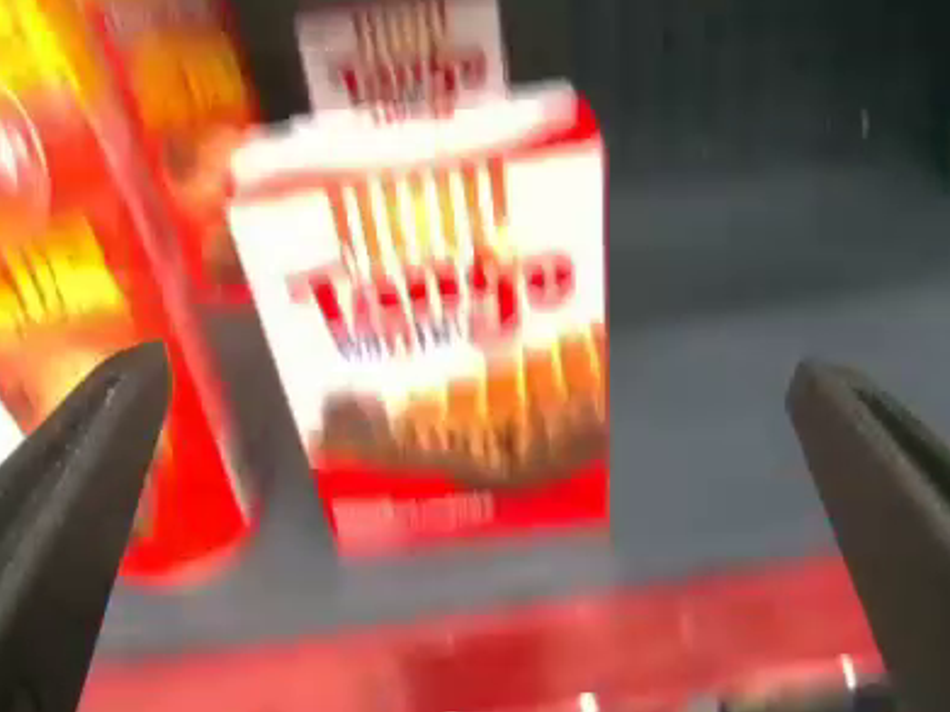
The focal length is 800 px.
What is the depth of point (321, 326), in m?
0.23
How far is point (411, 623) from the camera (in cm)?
26.6
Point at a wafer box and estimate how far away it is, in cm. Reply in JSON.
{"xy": [419, 227], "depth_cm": 21.2}
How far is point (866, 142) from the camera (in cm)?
48.3
